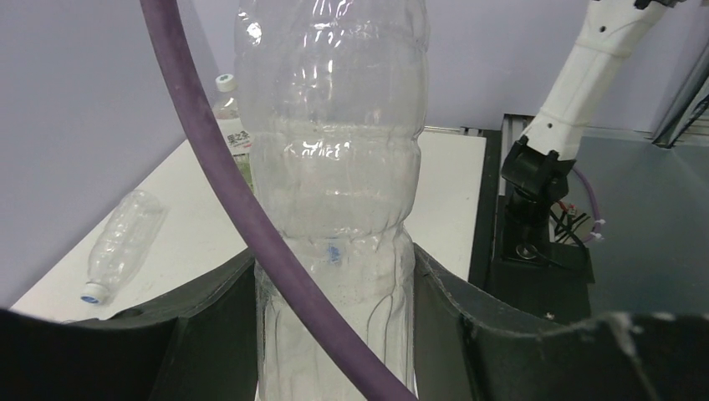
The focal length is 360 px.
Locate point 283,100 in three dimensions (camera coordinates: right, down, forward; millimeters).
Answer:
(-19, -28, 98)

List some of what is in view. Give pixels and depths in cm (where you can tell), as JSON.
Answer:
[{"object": "white cap", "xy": [224, 82], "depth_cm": 58.5}, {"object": "purple cable", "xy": [234, 192]}, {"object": "orange-labelled bottle", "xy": [236, 134]}]

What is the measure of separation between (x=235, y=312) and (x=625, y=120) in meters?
0.89

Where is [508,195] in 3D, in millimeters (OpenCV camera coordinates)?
(277, -18, 639)

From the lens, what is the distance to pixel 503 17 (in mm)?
669

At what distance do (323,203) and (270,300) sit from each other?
0.04 meters

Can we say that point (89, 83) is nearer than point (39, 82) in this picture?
No

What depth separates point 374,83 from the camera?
0.327 ft

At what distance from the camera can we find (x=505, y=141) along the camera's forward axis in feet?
2.48

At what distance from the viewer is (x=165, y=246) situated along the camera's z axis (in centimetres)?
64.6

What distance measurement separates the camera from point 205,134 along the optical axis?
0.08m

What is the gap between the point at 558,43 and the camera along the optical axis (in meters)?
0.67

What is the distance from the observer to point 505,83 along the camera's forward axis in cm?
75.6

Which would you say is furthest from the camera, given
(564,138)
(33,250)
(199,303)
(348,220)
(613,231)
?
(33,250)

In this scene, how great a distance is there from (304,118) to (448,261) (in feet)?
1.66

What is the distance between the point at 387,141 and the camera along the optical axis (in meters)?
0.10

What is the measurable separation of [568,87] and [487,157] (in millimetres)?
295

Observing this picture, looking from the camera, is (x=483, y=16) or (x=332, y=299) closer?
(x=332, y=299)
